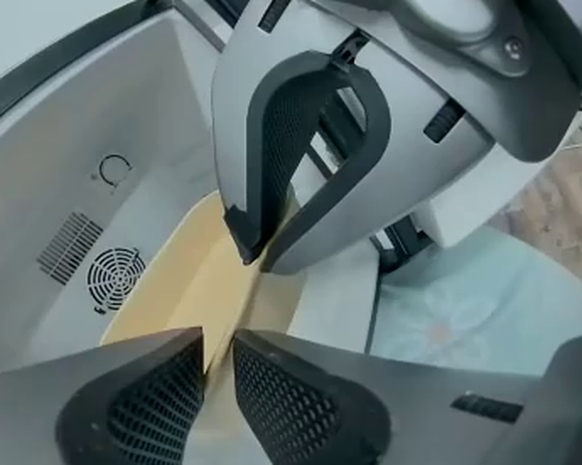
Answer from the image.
Where in the image can you see the thin yellow wall?
<172, 273>

I'd like the distance from the camera to the surface at <449, 172>. [centimeters]
Looks like 9.5 cm.

